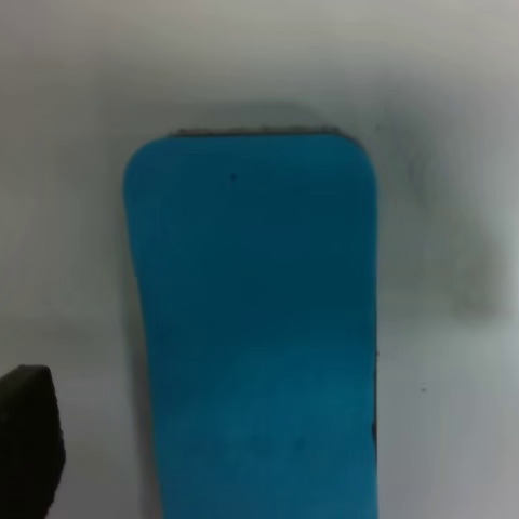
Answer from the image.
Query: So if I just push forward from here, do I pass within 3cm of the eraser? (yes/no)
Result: yes
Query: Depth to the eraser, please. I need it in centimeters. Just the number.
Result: 14
